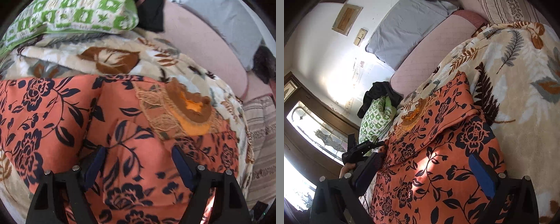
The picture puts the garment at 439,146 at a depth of 8.6 in.
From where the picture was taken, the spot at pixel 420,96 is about 20.4 in away.
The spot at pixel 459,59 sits 14.7 in from the camera.
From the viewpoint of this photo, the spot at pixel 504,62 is 6.7 in away.
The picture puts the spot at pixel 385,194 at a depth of 10.7 in.
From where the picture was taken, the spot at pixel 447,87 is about 11.9 in away.
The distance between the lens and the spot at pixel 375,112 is 24.9 in.
